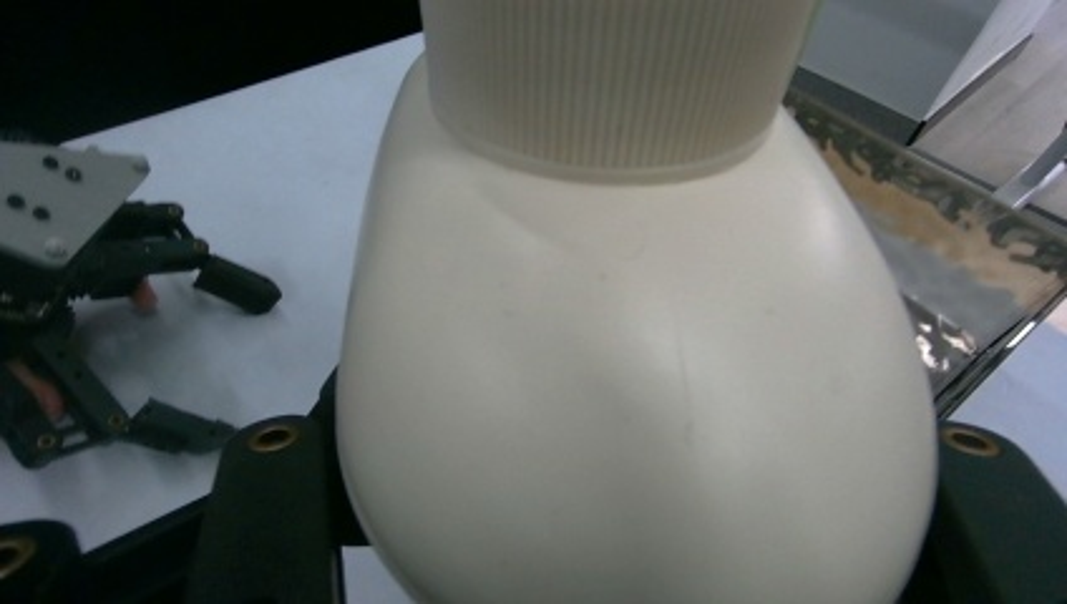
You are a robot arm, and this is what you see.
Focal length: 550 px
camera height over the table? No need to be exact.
The camera is at 25 cm.
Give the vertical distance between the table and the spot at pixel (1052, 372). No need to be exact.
Its height is 0 cm.
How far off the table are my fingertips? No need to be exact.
I'd estimate 16 cm.
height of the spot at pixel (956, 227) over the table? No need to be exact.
Its height is 5 cm.
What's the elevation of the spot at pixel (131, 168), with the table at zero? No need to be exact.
It's 11 cm up.
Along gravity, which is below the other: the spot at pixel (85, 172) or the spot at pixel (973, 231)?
It's the spot at pixel (973, 231).
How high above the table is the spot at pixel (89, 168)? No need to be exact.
It's 12 cm up.
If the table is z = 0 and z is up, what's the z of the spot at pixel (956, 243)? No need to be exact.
Its height is 5 cm.
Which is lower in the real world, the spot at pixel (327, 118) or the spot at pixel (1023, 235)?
It's the spot at pixel (327, 118).
